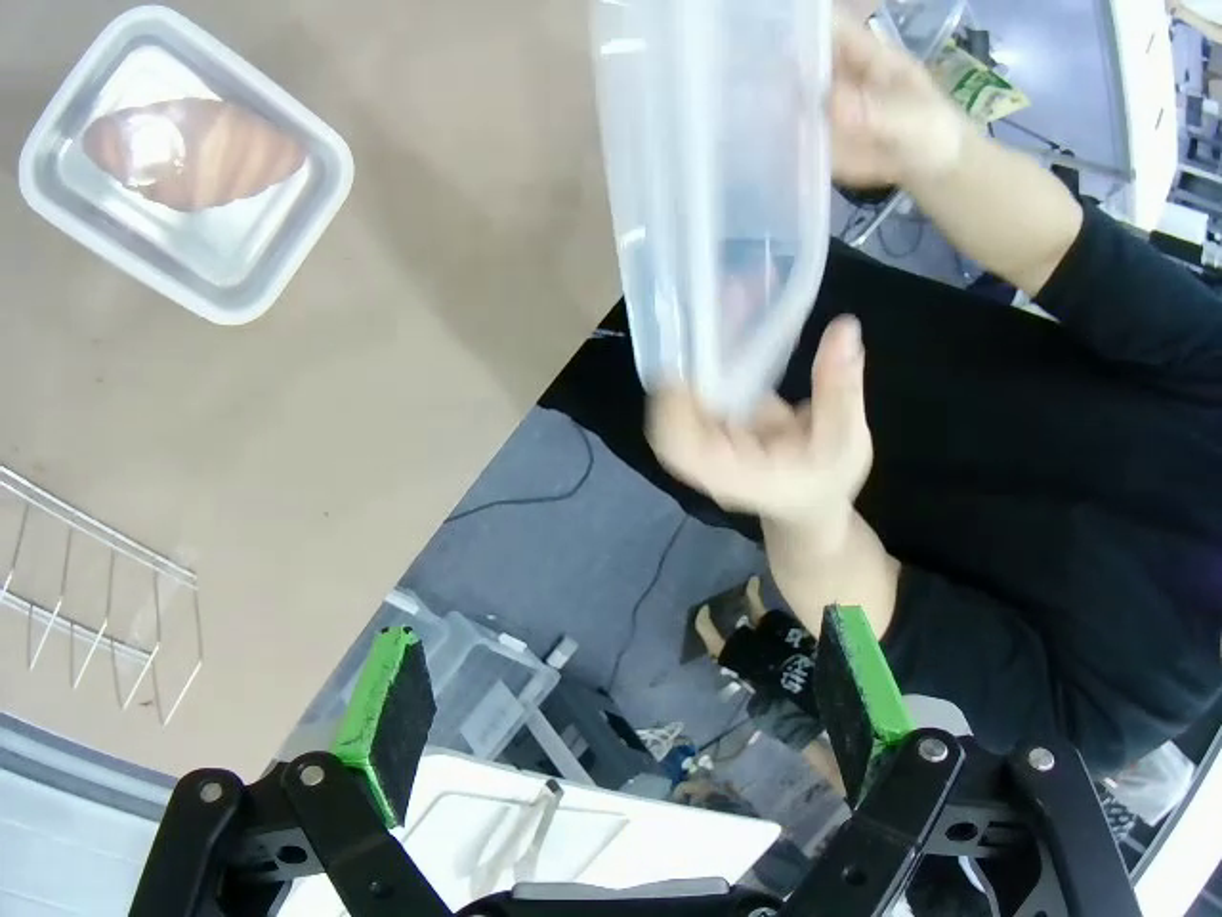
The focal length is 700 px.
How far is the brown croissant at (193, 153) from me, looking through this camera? The camera is 32.0 cm from the brown croissant at (193, 153).
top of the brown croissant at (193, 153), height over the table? Its top is 4.5 cm up.
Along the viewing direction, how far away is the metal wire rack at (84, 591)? The metal wire rack at (84, 591) sits about 41.1 cm away.
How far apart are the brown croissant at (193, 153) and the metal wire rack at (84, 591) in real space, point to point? Roughly 32.5 cm in a straight line.
